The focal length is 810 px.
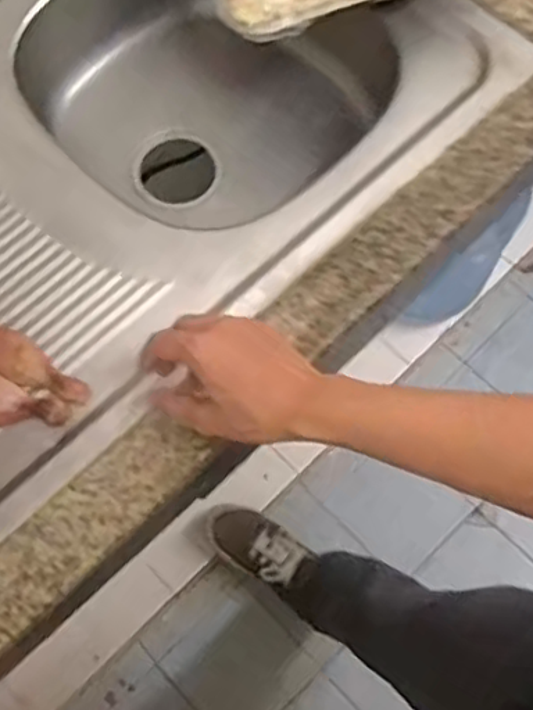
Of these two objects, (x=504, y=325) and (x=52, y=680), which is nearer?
(x=52, y=680)

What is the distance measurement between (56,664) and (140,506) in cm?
86.8

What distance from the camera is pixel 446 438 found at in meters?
0.508

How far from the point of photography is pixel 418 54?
2.720 feet

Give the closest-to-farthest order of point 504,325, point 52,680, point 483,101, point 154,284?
point 154,284
point 483,101
point 52,680
point 504,325

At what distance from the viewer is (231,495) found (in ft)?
4.770

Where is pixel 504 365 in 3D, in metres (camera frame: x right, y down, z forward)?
(0.479, 0.020, 1.655)

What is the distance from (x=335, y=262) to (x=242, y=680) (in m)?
0.923

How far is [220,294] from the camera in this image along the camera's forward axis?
2.422 feet

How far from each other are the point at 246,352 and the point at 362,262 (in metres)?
0.212

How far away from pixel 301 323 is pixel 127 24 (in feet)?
1.498

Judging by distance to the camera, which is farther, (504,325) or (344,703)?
(504,325)

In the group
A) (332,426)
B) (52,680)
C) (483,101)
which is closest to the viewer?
(332,426)

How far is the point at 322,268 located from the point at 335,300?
0.038 metres

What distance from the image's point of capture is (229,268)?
0.747m

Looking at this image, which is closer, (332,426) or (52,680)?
(332,426)

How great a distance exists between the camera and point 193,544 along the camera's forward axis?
55.42 inches

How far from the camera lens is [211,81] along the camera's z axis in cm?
98.3

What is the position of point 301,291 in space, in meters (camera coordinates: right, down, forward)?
(0.031, -0.056, 0.714)

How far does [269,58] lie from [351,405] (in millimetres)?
595

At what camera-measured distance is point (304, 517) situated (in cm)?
146.7

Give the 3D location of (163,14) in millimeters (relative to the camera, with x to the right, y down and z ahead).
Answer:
(-121, -397, 929)

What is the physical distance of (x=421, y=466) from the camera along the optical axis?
1.703 ft
